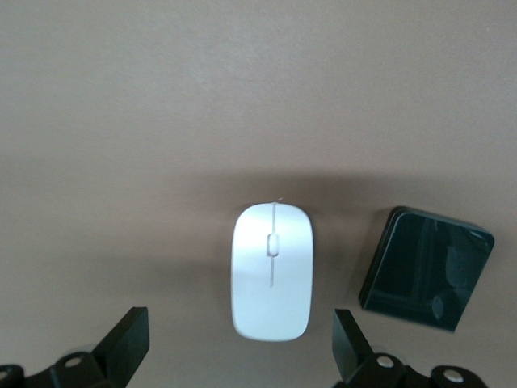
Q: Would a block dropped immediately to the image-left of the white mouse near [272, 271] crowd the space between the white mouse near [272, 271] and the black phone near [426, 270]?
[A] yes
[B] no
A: B
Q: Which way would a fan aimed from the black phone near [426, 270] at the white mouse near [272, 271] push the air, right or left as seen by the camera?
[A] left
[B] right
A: A
